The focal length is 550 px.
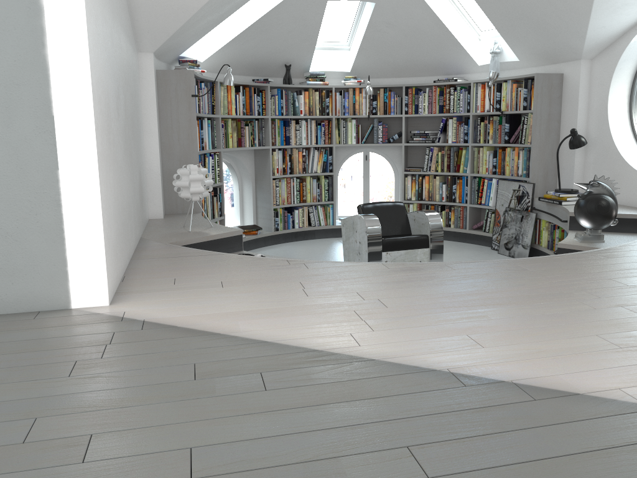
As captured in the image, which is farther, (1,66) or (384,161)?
(384,161)

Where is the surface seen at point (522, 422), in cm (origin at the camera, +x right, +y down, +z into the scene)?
(55, 54, 150)

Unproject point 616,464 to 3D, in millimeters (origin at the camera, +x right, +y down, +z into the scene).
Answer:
(705, 572, 1303)

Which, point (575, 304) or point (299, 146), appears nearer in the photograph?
point (575, 304)

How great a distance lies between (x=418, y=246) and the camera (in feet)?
17.7

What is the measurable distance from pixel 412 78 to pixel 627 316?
5755mm

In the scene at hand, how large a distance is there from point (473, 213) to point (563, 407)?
578 centimetres

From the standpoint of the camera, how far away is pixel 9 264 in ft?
7.98

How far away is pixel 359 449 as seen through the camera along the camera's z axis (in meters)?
1.38

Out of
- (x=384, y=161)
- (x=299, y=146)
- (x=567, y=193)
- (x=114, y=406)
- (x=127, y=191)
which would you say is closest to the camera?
(x=114, y=406)

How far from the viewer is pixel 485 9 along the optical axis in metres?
5.93

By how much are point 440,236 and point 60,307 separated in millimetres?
3792

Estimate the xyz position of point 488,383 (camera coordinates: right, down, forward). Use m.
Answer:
(0.53, 0.50, 1.73)

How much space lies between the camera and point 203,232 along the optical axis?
4.36 m

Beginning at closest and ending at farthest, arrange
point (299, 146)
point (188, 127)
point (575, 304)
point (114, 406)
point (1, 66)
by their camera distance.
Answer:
point (114, 406) < point (1, 66) < point (575, 304) < point (188, 127) < point (299, 146)

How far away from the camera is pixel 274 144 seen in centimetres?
715

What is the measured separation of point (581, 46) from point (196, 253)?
14.5ft

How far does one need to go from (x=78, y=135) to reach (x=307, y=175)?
16.5 feet

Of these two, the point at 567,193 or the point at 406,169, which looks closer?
the point at 567,193

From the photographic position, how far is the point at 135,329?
2.24 m

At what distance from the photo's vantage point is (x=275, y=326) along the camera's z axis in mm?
2253

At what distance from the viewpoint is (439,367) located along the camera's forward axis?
6.05ft

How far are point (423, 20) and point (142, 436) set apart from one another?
6108 millimetres
